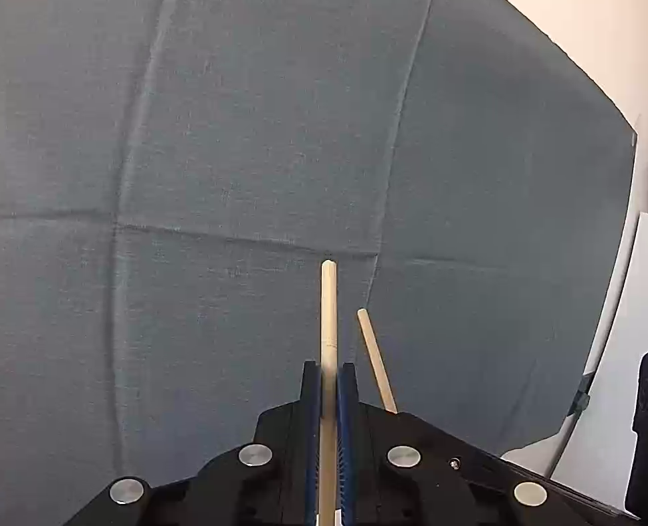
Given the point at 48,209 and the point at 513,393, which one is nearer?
the point at 48,209

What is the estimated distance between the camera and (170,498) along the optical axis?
0.215ft

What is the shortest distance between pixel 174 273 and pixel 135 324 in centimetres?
4.5

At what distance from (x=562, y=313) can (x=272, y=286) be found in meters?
0.483

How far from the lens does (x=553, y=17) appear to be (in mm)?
402

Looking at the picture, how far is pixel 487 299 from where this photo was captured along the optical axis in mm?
439

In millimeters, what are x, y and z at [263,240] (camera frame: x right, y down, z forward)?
(-43, -16, 290)

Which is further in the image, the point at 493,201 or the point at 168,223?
the point at 493,201

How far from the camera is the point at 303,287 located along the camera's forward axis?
1.037 feet

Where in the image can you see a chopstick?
[327, 440]

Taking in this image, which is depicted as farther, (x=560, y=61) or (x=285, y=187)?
(x=560, y=61)

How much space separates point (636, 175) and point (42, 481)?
99.6 centimetres

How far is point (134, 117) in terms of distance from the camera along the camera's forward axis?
0.228 m

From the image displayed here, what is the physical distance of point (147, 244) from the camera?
0.822 feet

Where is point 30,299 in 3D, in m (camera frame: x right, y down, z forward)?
(-0.190, 0.023, 0.218)

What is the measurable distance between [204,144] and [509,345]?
439 millimetres

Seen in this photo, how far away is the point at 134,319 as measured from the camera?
0.841 ft

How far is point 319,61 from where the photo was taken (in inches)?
10.98
